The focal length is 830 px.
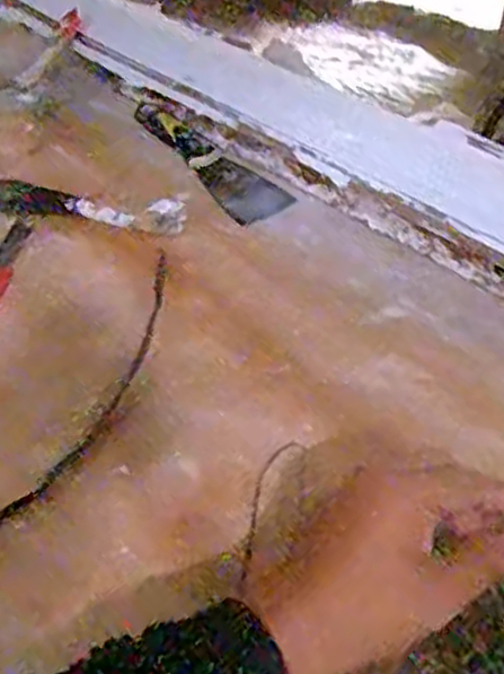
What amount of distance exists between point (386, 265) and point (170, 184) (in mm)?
195

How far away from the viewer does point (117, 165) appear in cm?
71.3

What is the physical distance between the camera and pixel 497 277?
0.604 m

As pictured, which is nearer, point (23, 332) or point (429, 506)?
point (429, 506)

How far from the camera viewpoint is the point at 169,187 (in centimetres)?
68.3

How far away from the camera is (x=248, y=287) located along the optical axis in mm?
609

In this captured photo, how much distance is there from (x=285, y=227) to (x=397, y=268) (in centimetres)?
9.9

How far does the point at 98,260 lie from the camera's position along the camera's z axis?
24.23 inches

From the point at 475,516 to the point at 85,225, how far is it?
14.62 inches

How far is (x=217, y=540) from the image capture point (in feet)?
1.529

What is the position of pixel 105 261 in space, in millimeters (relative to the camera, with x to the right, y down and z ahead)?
(-111, -58, 614)

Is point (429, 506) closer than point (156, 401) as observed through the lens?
Yes

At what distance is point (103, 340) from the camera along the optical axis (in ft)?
1.832

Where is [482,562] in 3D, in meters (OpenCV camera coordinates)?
(0.099, 0.096, 0.392)

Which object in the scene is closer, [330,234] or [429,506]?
[429,506]

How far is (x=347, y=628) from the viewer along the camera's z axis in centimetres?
39.3

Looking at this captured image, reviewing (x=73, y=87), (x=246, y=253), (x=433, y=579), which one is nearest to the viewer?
(x=433, y=579)

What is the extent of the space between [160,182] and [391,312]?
0.229 m

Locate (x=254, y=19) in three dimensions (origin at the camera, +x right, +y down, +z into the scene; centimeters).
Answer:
(0.7, -102.8, 259.1)

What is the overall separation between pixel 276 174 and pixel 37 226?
0.202 metres

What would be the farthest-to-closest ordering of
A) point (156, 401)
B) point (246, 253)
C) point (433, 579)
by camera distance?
point (246, 253)
point (156, 401)
point (433, 579)

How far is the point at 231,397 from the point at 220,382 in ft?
0.048

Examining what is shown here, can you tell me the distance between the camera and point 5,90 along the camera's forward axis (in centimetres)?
73.4
